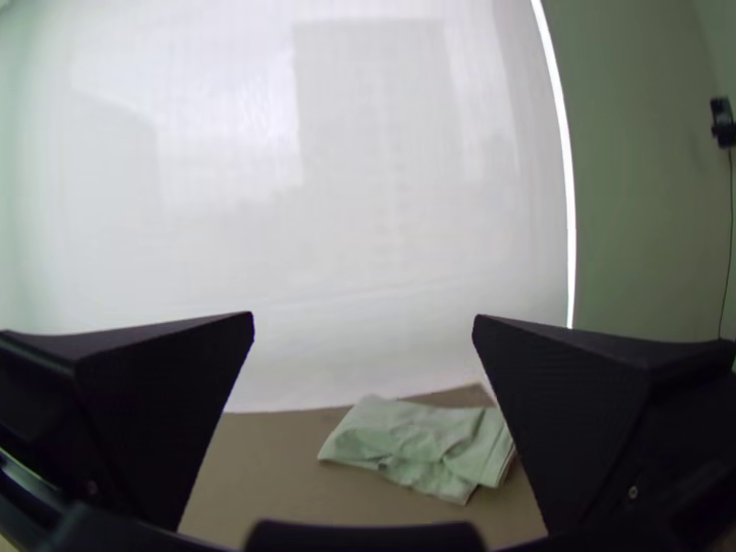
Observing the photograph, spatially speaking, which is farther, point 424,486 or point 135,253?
point 135,253

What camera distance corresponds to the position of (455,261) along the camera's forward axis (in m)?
0.69

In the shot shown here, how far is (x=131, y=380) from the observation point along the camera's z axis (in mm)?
53

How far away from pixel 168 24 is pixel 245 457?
86.8 cm

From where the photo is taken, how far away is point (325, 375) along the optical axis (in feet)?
2.31

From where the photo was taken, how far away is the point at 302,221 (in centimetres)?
63.4

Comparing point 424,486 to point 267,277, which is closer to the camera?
point 424,486

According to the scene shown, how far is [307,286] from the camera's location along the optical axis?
0.66 metres

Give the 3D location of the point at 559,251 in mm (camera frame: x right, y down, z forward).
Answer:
(433, -44, 710)

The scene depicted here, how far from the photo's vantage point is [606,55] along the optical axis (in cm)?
52.7

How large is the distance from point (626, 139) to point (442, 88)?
451mm

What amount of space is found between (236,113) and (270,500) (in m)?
0.66

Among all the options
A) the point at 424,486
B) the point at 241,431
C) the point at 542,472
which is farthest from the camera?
the point at 241,431

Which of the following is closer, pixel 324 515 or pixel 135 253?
pixel 324 515

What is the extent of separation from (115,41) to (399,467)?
1.02 m

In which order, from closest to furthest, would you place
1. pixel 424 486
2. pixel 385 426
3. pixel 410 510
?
pixel 410 510, pixel 424 486, pixel 385 426

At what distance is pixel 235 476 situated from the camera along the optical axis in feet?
1.57

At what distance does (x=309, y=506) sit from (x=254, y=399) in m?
0.33

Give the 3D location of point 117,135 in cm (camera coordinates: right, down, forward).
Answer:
(-52.7, -27.5, 55.1)

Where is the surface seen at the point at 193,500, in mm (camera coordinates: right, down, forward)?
(-263, 359, 413)

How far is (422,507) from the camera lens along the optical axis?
1.329ft

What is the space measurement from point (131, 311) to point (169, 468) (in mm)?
740

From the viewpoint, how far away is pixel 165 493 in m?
0.06
